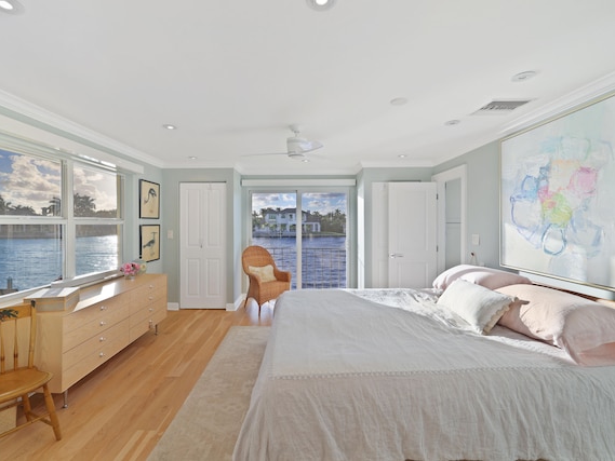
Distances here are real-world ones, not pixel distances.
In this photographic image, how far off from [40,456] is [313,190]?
4.64 meters

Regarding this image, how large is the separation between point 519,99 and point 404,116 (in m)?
0.87

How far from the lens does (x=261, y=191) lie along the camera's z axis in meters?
5.61

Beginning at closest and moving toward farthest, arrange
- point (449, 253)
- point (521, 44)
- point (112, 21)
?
point (112, 21) → point (521, 44) → point (449, 253)

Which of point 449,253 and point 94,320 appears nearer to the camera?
point 94,320

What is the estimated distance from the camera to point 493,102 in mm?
2622

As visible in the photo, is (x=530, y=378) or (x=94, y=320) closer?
(x=530, y=378)

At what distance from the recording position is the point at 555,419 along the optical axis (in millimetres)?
1653

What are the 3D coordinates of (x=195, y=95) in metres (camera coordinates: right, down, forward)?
(-0.89, -1.07, 2.42)

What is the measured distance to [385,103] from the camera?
8.66ft

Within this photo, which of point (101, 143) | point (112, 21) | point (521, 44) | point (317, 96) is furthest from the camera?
point (101, 143)

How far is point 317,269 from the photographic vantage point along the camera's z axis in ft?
18.7

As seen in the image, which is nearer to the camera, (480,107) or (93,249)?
(480,107)

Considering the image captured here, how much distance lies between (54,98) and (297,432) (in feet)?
9.76

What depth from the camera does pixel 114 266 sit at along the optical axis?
12.7 ft

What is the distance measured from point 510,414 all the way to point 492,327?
0.71 m

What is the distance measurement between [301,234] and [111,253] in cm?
299

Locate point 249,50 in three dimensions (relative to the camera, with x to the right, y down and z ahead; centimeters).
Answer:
(-36, -109, 186)

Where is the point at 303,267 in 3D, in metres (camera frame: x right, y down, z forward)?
(-0.09, 0.67, 5.67)

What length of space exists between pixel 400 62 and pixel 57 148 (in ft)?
9.82

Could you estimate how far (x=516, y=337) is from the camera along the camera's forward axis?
2121 millimetres

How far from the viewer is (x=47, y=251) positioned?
283 cm

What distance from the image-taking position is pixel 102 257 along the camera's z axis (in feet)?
11.9
